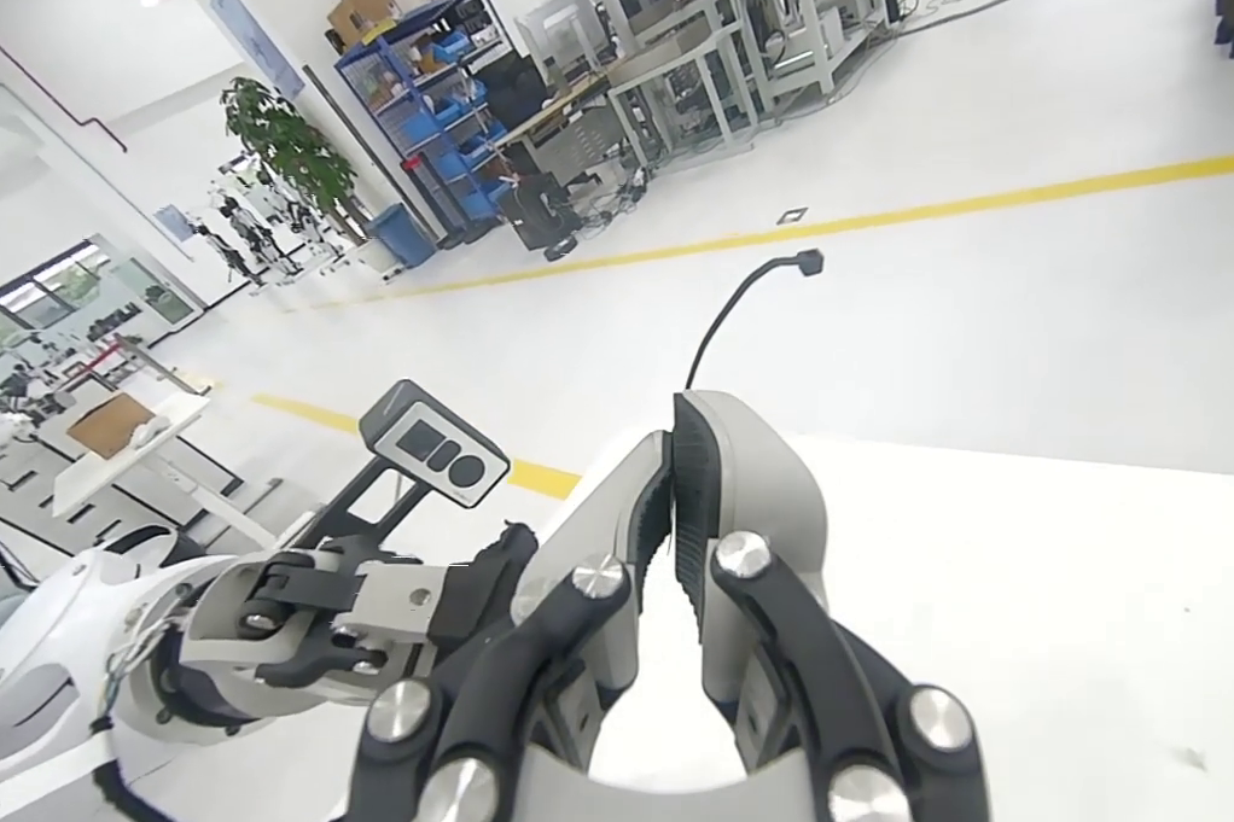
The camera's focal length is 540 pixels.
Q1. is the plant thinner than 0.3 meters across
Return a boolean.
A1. false

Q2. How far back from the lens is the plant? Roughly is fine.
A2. 4.3 meters

